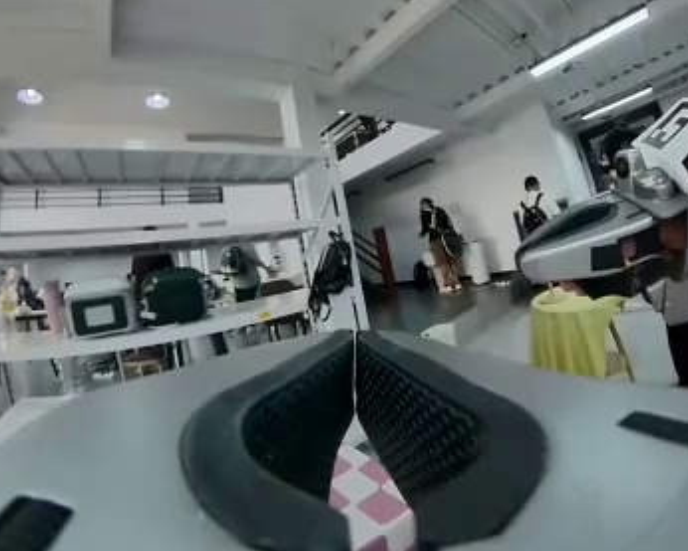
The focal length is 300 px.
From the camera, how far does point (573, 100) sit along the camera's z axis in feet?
11.632

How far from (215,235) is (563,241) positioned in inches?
54.23

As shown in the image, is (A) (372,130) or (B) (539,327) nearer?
(B) (539,327)

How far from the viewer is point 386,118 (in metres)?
2.948

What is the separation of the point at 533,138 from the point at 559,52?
220.3 cm

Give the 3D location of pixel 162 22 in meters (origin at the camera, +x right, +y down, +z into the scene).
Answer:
(-1.248, -1.556, 1.318)

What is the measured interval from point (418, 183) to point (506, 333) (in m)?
3.175

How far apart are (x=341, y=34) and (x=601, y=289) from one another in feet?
8.078

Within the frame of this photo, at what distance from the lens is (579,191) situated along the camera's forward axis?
3744 mm

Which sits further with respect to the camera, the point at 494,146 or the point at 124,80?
the point at 494,146

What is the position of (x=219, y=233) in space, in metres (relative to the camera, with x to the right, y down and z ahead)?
(-0.581, -0.175, 1.345)

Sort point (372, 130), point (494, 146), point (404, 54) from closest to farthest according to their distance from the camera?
point (404, 54), point (494, 146), point (372, 130)

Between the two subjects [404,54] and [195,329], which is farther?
[404,54]

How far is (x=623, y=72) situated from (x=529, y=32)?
8.593ft

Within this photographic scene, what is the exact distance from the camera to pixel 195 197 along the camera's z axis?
6146 millimetres

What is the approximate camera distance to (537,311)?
1.527 meters

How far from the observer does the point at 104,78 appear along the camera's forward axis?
1.391 metres

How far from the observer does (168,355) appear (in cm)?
206.5

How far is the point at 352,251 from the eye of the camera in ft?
5.733

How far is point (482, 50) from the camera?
2190 mm

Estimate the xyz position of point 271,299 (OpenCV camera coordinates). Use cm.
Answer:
(-43.9, 15.4, 185.5)

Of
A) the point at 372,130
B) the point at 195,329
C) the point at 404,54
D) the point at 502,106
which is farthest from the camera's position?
the point at 372,130

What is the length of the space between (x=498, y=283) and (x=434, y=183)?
201.8 cm
